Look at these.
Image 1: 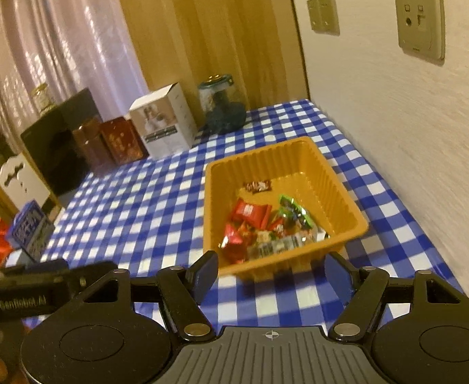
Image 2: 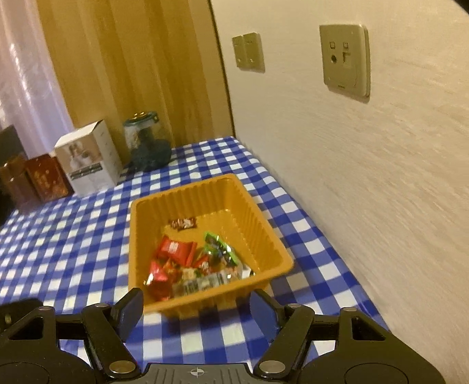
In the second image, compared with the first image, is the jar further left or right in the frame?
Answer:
Left
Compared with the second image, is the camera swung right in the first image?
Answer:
No
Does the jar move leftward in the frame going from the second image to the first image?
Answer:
No
